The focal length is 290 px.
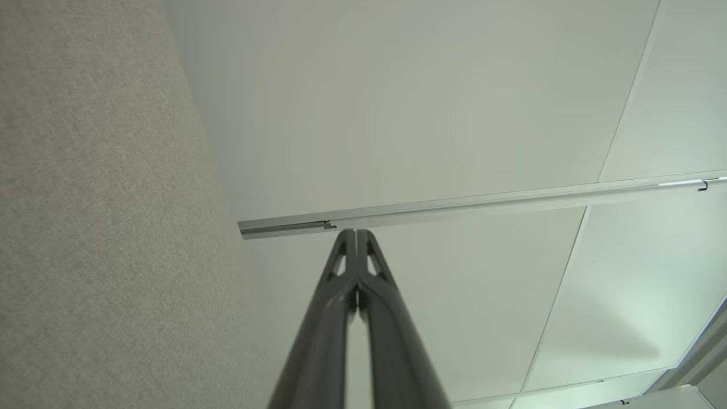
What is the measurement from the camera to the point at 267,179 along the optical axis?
2.250ft

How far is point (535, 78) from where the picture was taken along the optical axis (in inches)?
22.95

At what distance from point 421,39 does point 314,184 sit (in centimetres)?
39.1

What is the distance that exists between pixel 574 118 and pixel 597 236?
14.42 inches

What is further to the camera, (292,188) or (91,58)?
(292,188)

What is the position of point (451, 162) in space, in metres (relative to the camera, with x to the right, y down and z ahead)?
(0.212, -0.100, 0.696)

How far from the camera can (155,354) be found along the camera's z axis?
0.218m

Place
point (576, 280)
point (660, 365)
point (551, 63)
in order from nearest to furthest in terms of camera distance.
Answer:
point (551, 63)
point (576, 280)
point (660, 365)

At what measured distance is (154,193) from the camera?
0.240 m

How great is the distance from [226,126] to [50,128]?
49.0 centimetres

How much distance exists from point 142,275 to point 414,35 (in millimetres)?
572

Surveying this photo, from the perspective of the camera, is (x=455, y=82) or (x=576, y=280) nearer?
(x=455, y=82)

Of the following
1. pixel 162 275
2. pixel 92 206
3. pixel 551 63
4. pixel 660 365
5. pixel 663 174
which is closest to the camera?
pixel 92 206

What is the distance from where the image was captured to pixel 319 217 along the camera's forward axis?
76.2 cm

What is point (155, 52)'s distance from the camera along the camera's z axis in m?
0.264

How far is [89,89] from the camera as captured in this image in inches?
7.12

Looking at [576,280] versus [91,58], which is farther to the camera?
[576,280]

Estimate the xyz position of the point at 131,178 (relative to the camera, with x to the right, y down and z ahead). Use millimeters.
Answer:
(-178, -20, 213)

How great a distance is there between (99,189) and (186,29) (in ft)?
1.573

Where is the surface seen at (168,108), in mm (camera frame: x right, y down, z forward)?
(-195, -96, 278)

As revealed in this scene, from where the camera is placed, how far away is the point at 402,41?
55.0 centimetres

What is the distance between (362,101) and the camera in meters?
0.609

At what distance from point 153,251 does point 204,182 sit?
0.126 meters
